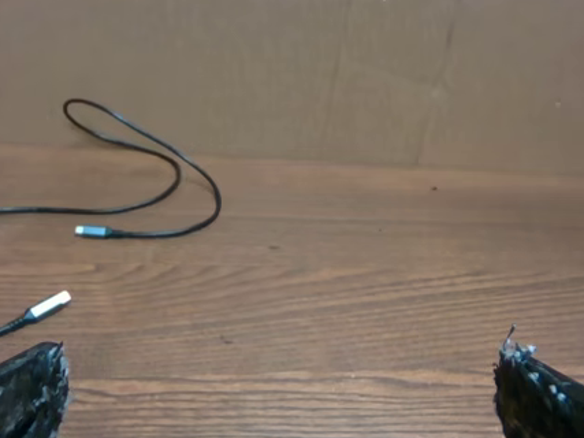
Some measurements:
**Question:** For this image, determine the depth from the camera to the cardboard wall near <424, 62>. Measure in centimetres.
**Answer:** 59.3 cm or so.

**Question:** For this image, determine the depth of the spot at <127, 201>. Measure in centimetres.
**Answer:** 47.9 cm or so.

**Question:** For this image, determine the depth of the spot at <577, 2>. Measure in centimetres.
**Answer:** 57.8 cm or so.

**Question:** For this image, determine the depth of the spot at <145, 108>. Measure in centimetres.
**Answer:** 57.6 cm or so.

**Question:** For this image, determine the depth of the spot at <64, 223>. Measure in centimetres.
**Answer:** 42.9 cm or so.

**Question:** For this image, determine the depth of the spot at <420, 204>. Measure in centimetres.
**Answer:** 55.7 cm or so.

